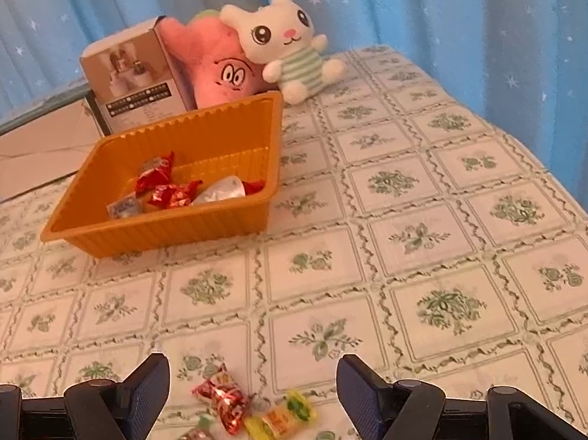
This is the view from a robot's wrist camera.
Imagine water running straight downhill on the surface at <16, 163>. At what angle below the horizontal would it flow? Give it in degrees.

87

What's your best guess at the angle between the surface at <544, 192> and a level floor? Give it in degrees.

0

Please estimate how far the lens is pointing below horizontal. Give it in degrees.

38

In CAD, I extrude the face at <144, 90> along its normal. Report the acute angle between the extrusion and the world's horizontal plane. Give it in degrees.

2

